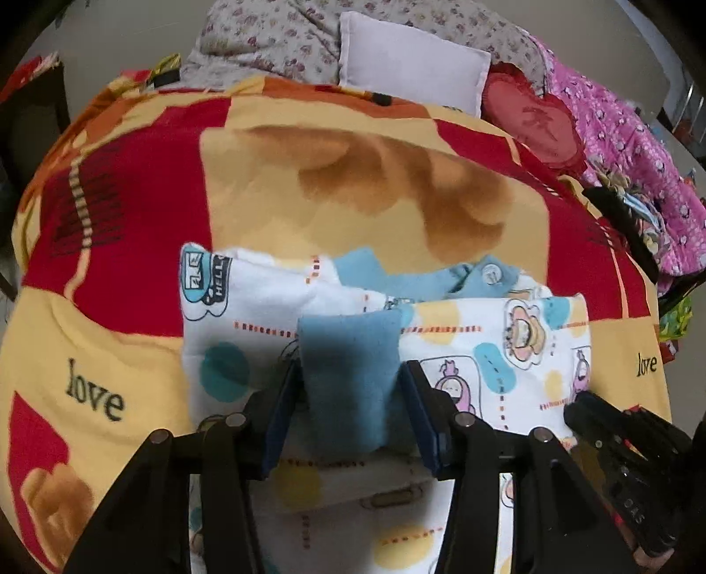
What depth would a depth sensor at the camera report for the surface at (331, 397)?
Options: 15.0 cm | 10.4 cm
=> 10.4 cm
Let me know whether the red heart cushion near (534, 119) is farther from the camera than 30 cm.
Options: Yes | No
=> Yes
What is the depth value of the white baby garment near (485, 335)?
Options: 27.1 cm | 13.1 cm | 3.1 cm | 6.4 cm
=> 13.1 cm
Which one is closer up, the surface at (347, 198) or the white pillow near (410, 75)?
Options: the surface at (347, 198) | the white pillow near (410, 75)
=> the surface at (347, 198)
